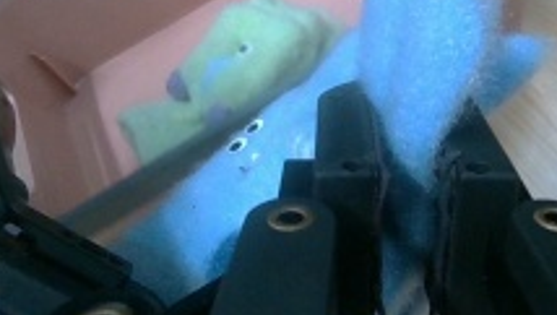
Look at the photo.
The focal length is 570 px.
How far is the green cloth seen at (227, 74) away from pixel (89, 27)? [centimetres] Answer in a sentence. In the real scene, the green cloth seen at (227, 74) and pixel (89, 27) are separated by 13.0 centimetres, point to point.
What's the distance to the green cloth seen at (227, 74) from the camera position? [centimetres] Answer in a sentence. The green cloth seen at (227, 74) is at a depth of 28.6 centimetres.
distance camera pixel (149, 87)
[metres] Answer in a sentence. Looking through the camera, pixel (149, 87) is about 0.361 metres away.
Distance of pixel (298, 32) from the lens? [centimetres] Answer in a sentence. The estimated depth of pixel (298, 32) from the camera is 27.5 centimetres.
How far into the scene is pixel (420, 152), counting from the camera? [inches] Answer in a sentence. Measured from the camera, pixel (420, 152) is 3.4 inches away.
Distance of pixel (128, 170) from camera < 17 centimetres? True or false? False
